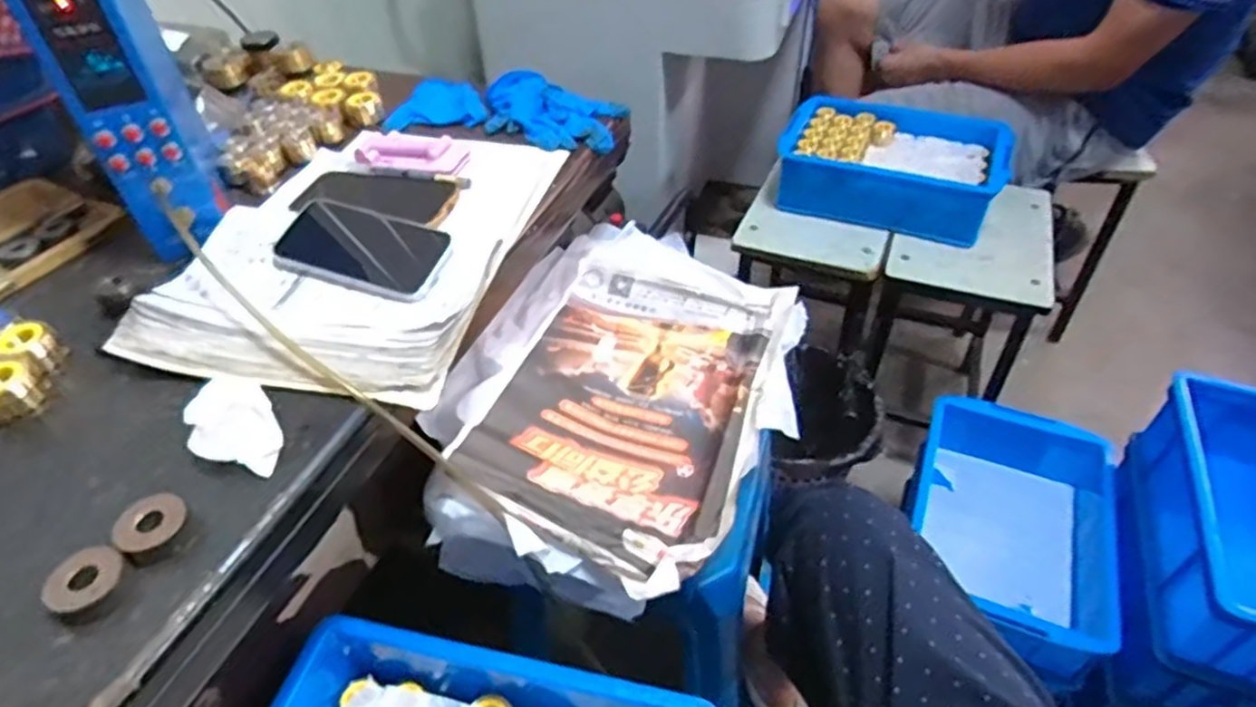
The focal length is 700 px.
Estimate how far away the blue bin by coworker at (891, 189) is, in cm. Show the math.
Opposite edges: (777, 143), (1012, 178)
Actual size ≈ 41.2 cm
Size in pixels = √((1012 - 777)² + (178 - 143)²) = 238 px
Distance = focal length × actual size / size in pixels = 700 × 41.2 / 238 = 121.2 cm
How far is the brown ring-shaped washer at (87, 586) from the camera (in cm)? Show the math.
Opposite edges: (45, 609), (119, 551)
Actual size ≈ 5.4 cm
Size in pixels = √((119 - 45)² + (609 - 551)²) = 94 px
Distance = focal length × actual size / size in pixels = 700 × 5.4 / 94 = 40.2 cm
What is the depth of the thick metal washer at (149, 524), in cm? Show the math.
Opposite edges: (175, 493), (123, 554)
Actual size ≈ 4.9 cm
Size in pixels = √((175 - 123)² + (554 - 493)²) = 80 px
Distance = focal length × actual size / size in pixels = 700 × 4.9 / 80 = 42.9 cm
